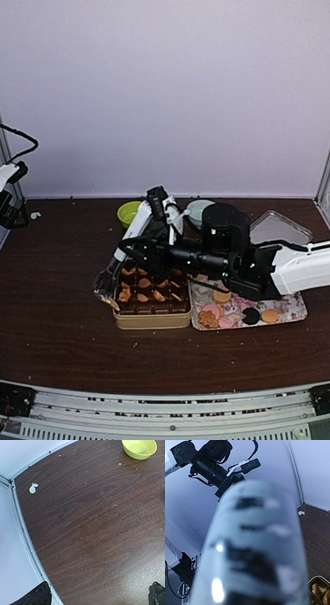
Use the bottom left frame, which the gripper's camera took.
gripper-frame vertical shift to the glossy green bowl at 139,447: 8.1 inches up
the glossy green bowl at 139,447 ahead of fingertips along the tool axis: 14.1 inches
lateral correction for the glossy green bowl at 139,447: 5.3 inches to the right
